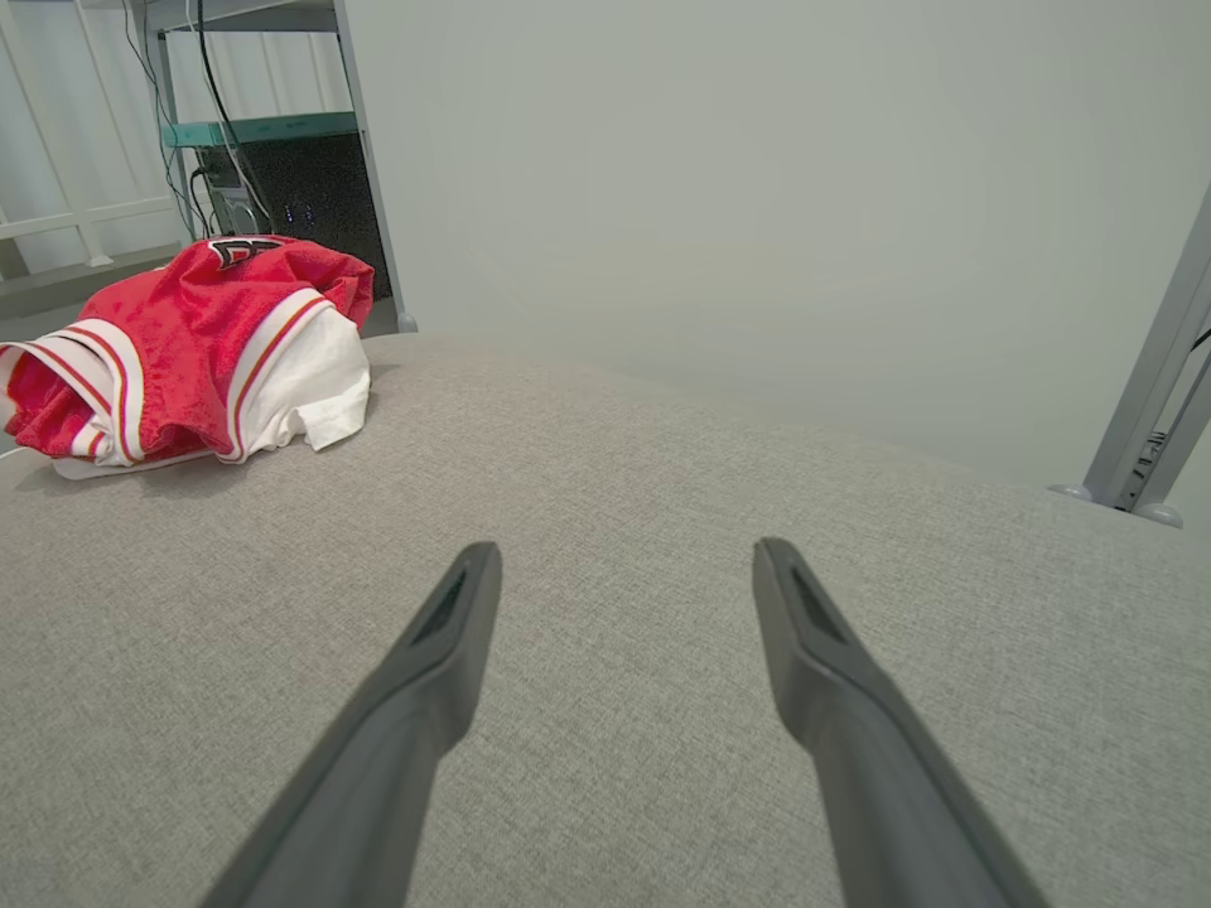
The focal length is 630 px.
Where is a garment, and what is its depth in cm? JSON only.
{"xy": [178, 355], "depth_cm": 31.6}
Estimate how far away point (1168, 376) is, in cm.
46.9
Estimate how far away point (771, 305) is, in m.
0.627
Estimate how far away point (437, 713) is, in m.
0.077
